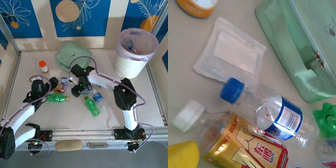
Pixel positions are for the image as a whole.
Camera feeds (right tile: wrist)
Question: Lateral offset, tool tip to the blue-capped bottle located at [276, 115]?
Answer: 0.005 metres to the right.

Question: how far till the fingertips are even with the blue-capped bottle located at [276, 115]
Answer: About 0.093 metres.

